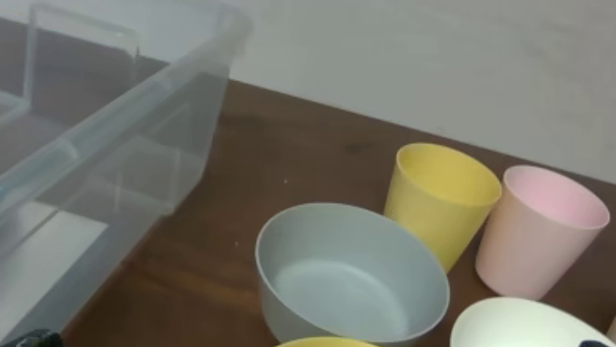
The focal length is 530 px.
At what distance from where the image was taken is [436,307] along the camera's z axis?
0.31 meters

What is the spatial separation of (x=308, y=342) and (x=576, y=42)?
1.520ft

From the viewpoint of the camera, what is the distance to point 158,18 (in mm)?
390

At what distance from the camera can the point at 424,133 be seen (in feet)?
2.02

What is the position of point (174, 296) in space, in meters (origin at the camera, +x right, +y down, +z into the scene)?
(-0.081, 0.075, 0.320)

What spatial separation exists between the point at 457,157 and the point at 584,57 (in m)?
0.27

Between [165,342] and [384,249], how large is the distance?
6.09 inches

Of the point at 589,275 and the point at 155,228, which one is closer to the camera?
the point at 155,228

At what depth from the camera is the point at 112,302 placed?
11.98 inches

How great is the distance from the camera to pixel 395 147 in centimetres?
56.5

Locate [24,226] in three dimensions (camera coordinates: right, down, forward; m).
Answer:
(-0.102, 0.019, 0.188)

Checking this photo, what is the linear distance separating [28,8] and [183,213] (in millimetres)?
203

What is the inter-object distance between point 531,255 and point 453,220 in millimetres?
69

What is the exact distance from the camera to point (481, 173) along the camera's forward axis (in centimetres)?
37.6

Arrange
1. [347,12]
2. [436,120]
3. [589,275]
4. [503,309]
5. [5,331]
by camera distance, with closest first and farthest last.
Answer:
1. [5,331]
2. [503,309]
3. [589,275]
4. [347,12]
5. [436,120]

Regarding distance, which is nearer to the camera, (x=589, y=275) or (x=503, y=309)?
(x=503, y=309)

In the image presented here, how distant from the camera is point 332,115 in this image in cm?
59.6

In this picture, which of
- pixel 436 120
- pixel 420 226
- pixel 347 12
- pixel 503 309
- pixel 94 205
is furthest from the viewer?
pixel 436 120

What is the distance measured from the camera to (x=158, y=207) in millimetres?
359

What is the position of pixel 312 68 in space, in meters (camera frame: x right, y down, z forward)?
(0.005, -0.119, 0.602)

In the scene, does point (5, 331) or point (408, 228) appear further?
point (408, 228)

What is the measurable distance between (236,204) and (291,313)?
14.9 centimetres

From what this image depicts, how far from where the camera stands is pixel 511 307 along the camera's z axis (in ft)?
1.02
